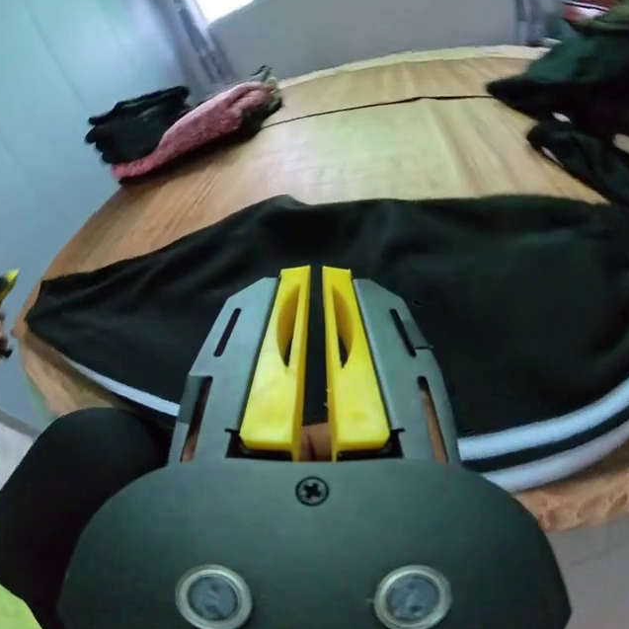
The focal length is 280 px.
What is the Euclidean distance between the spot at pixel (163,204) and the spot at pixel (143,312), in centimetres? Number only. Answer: 52.3
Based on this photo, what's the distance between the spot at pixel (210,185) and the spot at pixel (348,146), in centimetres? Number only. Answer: 41.4
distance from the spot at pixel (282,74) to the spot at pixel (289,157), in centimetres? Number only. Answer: 237.9
